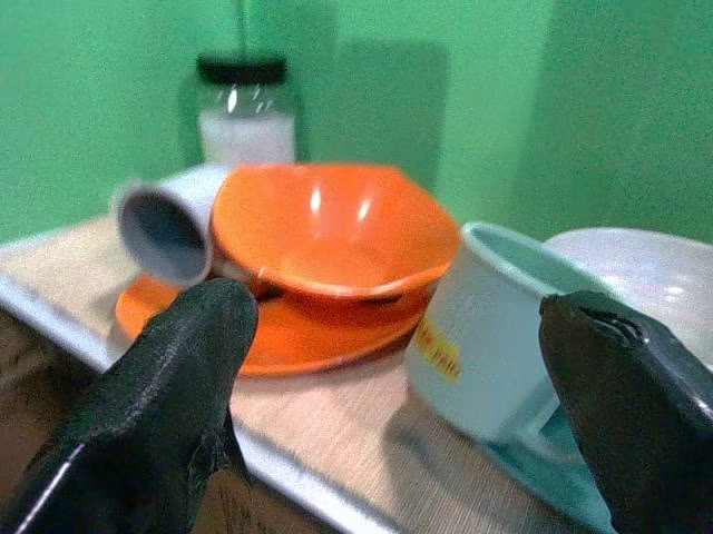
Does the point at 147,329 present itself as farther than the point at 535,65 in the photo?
No

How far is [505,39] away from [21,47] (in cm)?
40.1

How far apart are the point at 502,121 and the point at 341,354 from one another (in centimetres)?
26.3

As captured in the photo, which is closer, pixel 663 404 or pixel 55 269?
pixel 663 404

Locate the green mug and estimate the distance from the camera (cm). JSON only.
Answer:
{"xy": [490, 332], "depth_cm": 18.5}

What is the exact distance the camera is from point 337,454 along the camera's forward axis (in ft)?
0.781

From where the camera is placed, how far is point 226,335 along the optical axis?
8.4 cm

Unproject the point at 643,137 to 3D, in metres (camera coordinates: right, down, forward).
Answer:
(0.224, -0.102, 0.356)

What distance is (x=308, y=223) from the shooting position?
394 mm

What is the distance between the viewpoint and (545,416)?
0.184m

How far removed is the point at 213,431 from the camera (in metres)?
0.077

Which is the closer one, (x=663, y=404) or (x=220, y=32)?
(x=663, y=404)

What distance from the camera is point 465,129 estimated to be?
428 mm

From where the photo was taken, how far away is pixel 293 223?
384 millimetres

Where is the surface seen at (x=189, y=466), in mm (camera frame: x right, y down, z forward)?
(-26, 31, 69)

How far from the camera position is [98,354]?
29.7cm

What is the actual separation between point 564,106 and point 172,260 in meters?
0.341

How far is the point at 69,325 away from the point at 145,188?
0.366ft
